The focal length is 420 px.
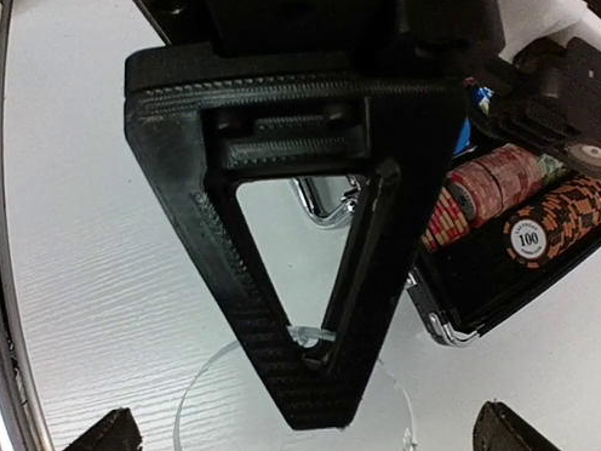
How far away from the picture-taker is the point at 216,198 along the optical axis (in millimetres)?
76

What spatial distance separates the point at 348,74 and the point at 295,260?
0.651 ft

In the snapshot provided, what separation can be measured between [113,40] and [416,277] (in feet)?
0.967

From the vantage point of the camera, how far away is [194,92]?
0.068m

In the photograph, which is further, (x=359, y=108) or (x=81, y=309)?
(x=81, y=309)

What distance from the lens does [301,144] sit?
0.077 meters

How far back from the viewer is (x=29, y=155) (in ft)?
0.883

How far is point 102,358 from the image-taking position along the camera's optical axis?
237 millimetres

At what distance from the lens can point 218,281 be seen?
0.269ft

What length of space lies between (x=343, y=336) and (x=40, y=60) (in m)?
0.352

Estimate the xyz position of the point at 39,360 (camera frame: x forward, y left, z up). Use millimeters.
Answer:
(232, 176, -90)

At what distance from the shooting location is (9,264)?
247mm

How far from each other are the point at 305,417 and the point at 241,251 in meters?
0.043

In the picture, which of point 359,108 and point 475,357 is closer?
point 359,108

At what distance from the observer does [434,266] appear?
0.729 feet

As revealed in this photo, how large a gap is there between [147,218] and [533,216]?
250 mm

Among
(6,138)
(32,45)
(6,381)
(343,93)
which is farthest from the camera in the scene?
(32,45)

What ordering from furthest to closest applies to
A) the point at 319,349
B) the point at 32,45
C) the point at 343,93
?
the point at 32,45 > the point at 319,349 > the point at 343,93

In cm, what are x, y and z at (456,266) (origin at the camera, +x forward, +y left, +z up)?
(25.0, -9.8, -2.6)

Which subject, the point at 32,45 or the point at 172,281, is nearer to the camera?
the point at 172,281

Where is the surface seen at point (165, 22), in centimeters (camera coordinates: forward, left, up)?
(6.9, 2.5, 3.8)

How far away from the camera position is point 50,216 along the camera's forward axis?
0.258 m

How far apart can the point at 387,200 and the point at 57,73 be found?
326 millimetres
